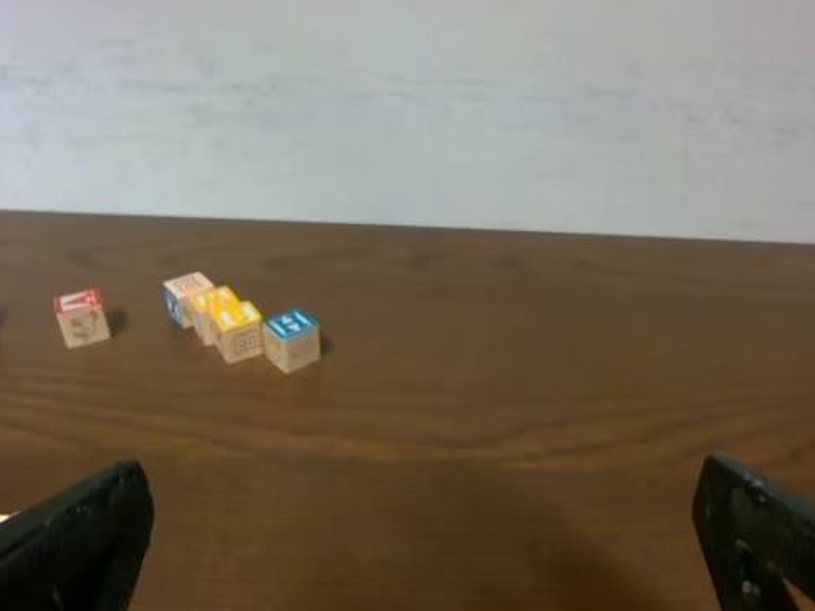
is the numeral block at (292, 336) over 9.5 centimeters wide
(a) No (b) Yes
(a)
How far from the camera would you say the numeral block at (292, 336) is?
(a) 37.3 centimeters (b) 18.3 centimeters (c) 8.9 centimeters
(a)
